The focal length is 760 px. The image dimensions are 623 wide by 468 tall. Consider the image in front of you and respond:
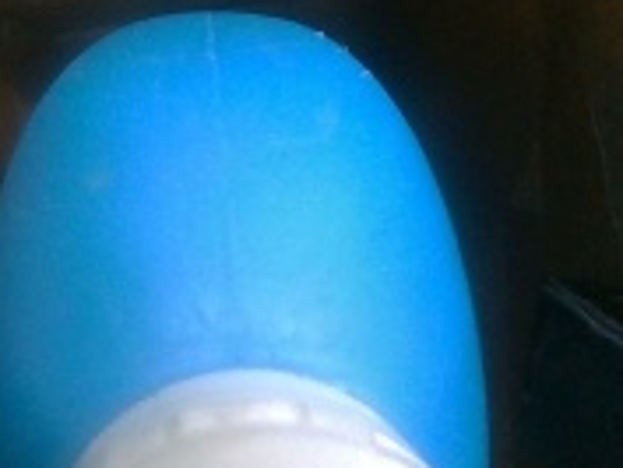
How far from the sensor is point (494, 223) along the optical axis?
0.139 meters

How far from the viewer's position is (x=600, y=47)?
0.349ft

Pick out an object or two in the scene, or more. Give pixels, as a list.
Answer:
- blue bottle (237,248)

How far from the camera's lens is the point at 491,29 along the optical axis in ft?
0.444

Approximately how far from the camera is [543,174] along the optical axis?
0.117m

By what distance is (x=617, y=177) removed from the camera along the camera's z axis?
3.99 inches

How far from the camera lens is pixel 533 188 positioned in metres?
0.122

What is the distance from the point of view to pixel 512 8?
128 mm
